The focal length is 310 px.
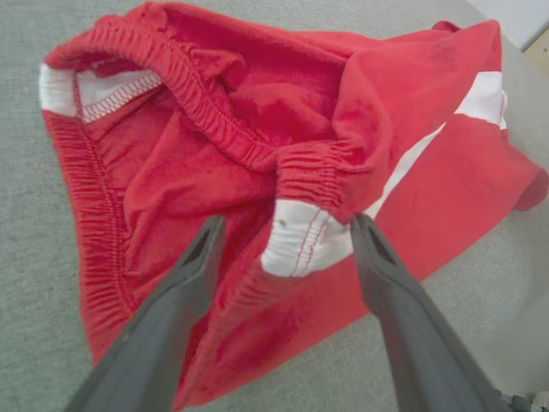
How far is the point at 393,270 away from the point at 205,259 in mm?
53

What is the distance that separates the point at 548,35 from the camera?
0.998m

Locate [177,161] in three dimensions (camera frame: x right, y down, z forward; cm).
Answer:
(-4.3, -2.0, 14.1)

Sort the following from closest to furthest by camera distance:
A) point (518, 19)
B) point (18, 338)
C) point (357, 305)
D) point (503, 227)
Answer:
point (18, 338) < point (357, 305) < point (503, 227) < point (518, 19)

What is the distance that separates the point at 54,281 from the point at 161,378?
8.0cm

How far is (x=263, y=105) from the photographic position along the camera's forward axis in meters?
0.157

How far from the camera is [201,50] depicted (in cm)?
14.3

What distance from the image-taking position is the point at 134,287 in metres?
0.123

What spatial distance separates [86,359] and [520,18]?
1398 millimetres

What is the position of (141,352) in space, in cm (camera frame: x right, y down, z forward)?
(-2.8, 3.1, 6.3)

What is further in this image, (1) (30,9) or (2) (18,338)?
(1) (30,9)

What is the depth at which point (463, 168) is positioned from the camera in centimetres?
20.7

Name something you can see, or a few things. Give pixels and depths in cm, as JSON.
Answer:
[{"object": "shorts", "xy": [233, 101], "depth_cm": 16.2}]

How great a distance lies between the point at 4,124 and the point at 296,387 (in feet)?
0.575

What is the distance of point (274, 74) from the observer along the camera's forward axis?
170 mm

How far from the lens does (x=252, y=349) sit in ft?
0.425

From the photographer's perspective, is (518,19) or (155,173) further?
(518,19)

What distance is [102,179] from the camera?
0.132m
